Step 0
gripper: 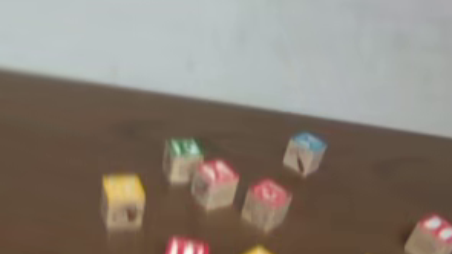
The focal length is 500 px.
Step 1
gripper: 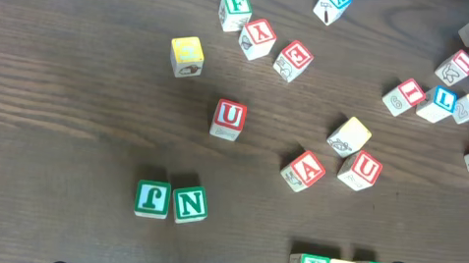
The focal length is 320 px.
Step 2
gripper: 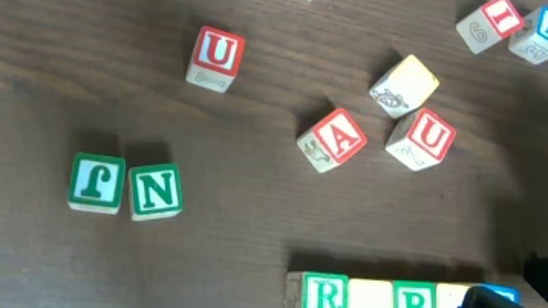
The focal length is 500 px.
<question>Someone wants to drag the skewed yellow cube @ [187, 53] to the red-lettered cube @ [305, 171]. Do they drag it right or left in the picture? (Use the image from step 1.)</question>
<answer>right</answer>
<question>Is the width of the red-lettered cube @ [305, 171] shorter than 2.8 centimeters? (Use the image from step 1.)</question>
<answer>Nope</answer>
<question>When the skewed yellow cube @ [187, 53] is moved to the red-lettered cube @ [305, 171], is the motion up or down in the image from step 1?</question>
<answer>down</answer>
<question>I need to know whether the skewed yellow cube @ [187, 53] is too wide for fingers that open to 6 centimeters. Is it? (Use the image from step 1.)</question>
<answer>Nope</answer>
